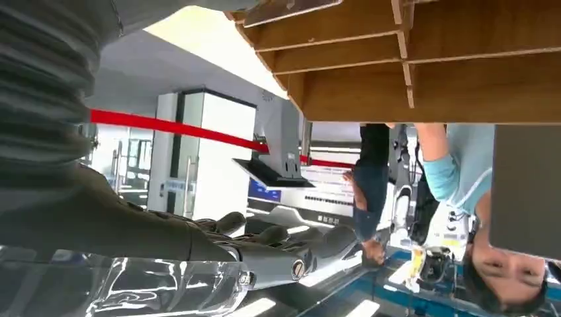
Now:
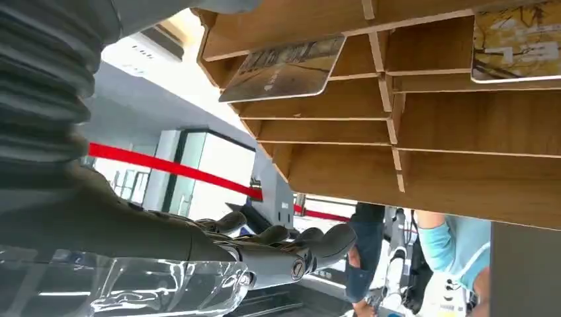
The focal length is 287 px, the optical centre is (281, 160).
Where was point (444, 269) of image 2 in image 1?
[448, 197]
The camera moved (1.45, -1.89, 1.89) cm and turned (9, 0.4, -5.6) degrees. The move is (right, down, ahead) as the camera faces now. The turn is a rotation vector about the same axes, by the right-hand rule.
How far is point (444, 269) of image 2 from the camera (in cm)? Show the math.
Same point in image 1: (448, 197)
Lens distortion: small
With the camera's turn undone = (448, 197) rotated by (-9, -0.4, 5.6) degrees = (445, 261)
Disparity in y = 261 - 269 = -8 px, too small to triangulate
Estimated depth ≈ 79.2 cm
